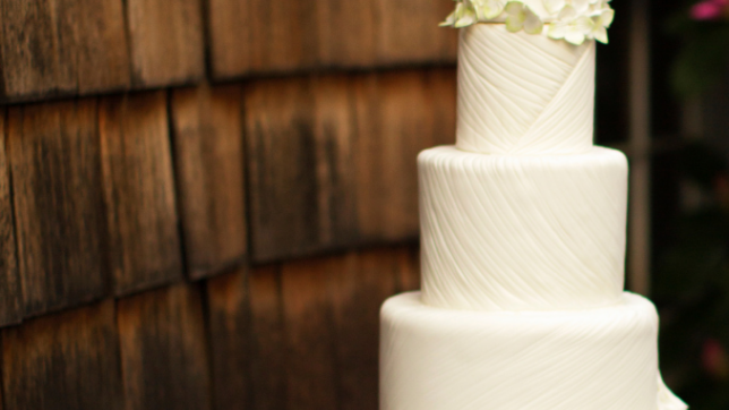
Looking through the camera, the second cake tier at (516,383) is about 1.5 m away.
